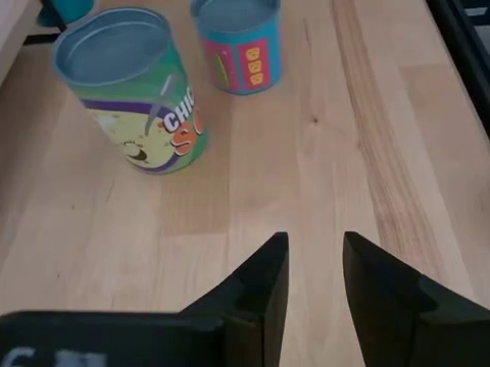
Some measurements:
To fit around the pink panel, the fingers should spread 21 mm.
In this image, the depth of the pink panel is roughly 245 mm.
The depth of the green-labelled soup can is 173 mm.
